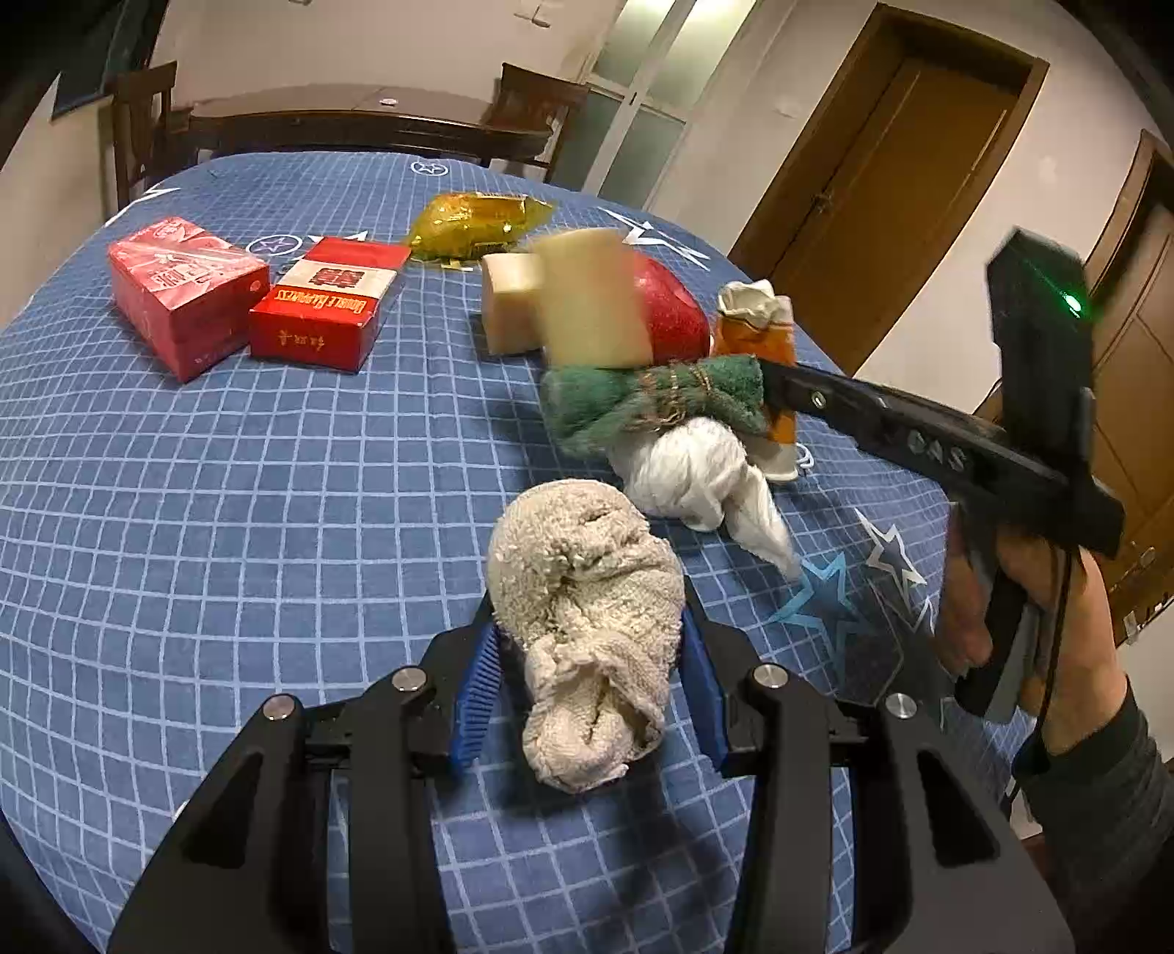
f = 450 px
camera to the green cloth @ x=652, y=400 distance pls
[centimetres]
About 13.6 cm.

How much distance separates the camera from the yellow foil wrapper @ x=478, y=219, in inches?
About 9.0 in.

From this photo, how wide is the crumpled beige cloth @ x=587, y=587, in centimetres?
About 3.6 cm.

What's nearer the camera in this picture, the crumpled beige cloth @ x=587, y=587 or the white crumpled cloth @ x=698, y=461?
The crumpled beige cloth.

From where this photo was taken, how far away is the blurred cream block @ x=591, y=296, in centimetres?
About 13.1 cm.

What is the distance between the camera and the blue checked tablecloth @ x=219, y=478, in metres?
About 0.104 m.

